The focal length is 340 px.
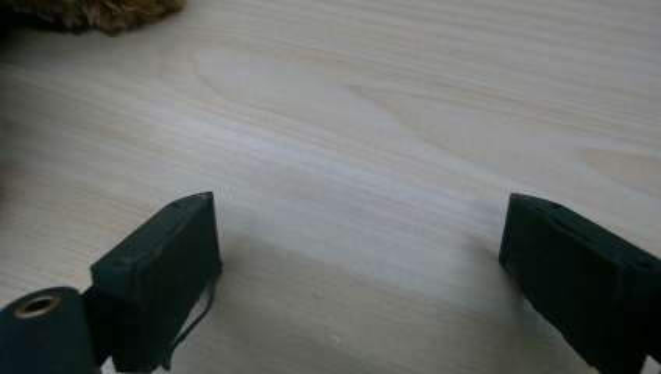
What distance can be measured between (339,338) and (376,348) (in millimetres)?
10

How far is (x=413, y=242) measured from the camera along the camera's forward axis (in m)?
0.104

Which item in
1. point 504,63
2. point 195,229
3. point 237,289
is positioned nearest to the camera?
point 195,229

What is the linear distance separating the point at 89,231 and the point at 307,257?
0.069 metres

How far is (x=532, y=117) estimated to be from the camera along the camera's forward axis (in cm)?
12.7

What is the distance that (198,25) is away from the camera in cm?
15.3

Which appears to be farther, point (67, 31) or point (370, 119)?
point (67, 31)

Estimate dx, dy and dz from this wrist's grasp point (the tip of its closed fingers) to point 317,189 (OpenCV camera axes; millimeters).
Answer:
(-13, -6, 0)

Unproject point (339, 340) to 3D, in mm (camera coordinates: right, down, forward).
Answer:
(2, 41, 91)

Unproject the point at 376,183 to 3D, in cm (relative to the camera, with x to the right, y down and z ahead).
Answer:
(1.6, -0.1, 11.4)

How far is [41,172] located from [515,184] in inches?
6.37

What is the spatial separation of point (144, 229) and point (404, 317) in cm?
6.9

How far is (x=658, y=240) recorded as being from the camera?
0.342 ft

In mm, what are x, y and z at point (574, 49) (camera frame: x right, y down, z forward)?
(106, -60, 146)

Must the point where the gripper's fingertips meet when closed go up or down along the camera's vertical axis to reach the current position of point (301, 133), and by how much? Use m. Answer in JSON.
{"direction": "up", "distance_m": 0.026}

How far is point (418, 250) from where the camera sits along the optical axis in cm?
10.3

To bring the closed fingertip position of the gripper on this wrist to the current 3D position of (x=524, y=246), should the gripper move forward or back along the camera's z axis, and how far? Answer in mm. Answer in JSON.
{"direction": "back", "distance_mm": 32}

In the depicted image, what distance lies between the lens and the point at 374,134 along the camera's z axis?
12.3cm

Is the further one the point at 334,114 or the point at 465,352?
the point at 334,114

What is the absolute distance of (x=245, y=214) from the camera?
0.108m

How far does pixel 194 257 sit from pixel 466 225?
80 mm

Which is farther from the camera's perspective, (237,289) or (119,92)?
(119,92)

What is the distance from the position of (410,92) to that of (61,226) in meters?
0.130

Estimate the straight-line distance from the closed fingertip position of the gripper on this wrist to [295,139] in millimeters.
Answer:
33

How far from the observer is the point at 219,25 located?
0.153m

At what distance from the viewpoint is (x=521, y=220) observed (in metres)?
0.081

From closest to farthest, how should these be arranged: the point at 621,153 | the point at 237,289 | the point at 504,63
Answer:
the point at 237,289, the point at 621,153, the point at 504,63
